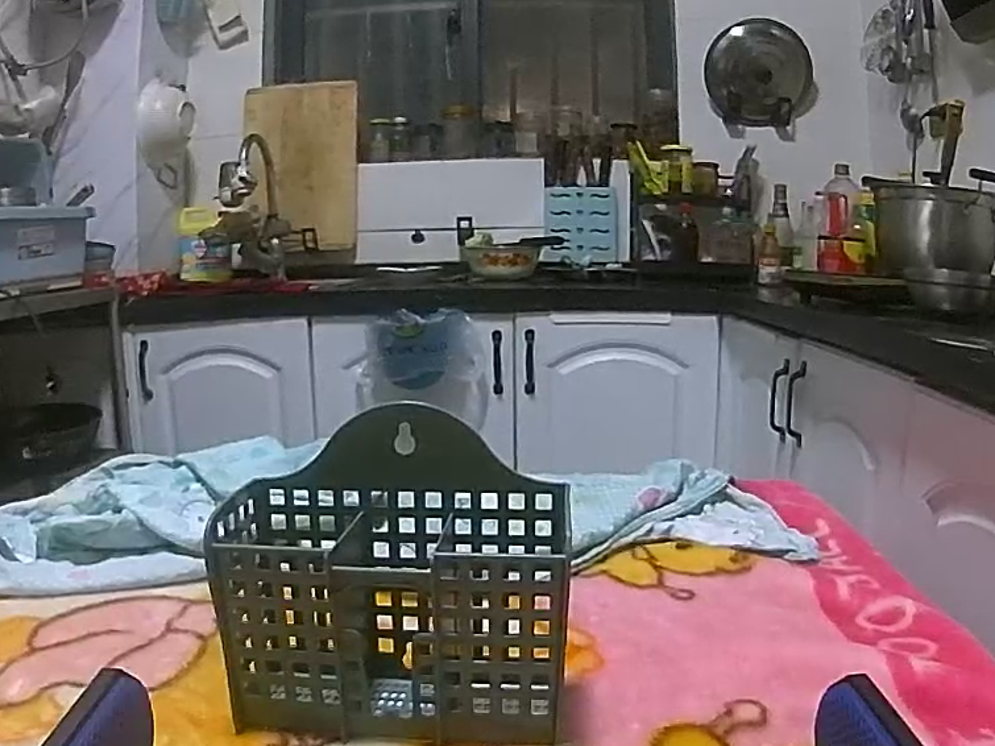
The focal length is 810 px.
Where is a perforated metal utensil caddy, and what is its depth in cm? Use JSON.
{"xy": [393, 588], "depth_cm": 37.7}
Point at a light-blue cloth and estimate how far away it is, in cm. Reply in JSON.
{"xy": [129, 522], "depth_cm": 63.7}
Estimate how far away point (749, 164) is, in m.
1.915
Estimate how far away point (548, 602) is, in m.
0.371
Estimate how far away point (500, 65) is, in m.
2.099
